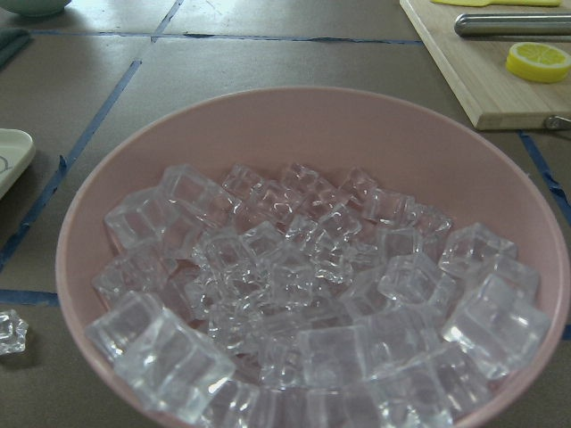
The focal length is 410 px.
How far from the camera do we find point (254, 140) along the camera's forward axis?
0.247 m

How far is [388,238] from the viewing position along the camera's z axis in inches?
8.76

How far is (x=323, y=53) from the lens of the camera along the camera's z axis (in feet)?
1.627

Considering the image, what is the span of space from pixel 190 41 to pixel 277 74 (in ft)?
0.463

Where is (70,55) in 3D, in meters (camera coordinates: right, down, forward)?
(-0.257, -0.192, 0.493)

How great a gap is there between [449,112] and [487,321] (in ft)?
0.979

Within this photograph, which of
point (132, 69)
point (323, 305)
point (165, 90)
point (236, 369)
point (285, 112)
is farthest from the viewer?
point (132, 69)

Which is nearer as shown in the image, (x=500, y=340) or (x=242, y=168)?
(x=500, y=340)

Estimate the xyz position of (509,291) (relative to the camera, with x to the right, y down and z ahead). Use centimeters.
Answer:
(8.5, 2.8, 15.7)

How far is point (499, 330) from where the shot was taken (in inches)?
5.91

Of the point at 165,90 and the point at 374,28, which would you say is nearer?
the point at 165,90

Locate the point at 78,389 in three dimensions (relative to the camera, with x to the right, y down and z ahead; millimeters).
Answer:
(-108, 90, 216)

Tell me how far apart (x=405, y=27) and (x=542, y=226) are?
460 millimetres

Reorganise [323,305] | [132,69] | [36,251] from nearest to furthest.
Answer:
[323,305] < [36,251] < [132,69]

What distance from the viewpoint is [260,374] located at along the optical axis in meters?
0.166

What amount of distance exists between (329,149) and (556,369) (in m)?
0.175

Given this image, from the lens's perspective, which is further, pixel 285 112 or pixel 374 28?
pixel 374 28

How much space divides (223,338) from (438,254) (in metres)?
0.116

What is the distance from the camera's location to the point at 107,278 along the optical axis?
0.173 m

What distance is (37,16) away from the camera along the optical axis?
0.577 m

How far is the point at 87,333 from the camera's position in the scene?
0.463 feet

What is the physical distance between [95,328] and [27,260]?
171 mm

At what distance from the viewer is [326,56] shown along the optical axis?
0.490 meters
